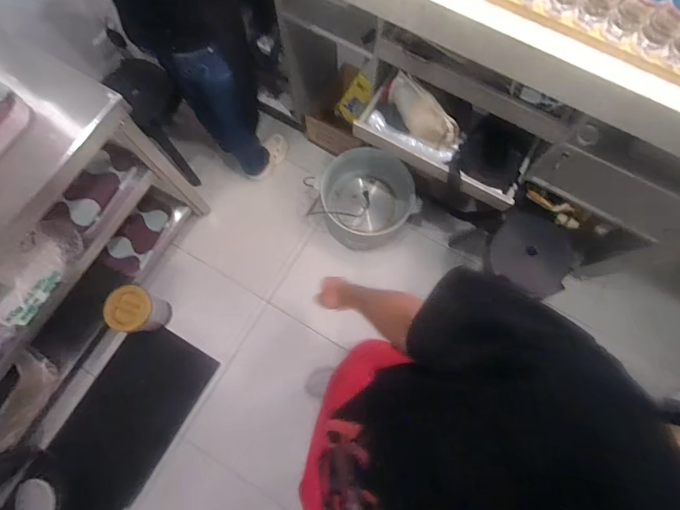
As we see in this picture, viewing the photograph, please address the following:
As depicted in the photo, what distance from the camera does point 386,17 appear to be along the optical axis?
0.943 meters

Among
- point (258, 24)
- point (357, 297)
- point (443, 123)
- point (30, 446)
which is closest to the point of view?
point (357, 297)

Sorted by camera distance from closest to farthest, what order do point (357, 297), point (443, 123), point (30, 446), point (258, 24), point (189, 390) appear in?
point (357, 297), point (443, 123), point (258, 24), point (30, 446), point (189, 390)

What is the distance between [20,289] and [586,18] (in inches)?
64.30

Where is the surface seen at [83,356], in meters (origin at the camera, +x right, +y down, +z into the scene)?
(-1.035, 0.407, 1.512)

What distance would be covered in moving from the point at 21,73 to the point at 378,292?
145.6 centimetres

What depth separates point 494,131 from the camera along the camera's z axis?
117.4cm

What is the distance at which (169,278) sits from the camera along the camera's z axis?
158.5cm

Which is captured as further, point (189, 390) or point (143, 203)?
point (189, 390)

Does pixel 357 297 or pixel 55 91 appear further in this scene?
pixel 55 91

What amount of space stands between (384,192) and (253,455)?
121.1 cm

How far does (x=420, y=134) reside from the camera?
1156 mm

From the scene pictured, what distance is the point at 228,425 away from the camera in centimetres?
154.3

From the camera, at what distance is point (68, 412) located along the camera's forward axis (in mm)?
1504

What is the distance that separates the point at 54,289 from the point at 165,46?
0.814m

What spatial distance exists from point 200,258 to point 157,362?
1.864ft

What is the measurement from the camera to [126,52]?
4.903 ft

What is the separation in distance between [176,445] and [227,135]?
1.251m

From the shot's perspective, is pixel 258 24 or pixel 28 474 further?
pixel 28 474

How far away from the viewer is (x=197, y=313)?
159.1 centimetres

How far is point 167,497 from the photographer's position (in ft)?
4.900

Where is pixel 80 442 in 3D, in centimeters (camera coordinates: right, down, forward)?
(-108.0, 77.5, 156.5)

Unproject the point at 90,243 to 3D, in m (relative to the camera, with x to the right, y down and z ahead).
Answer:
(-0.780, -0.038, 1.162)
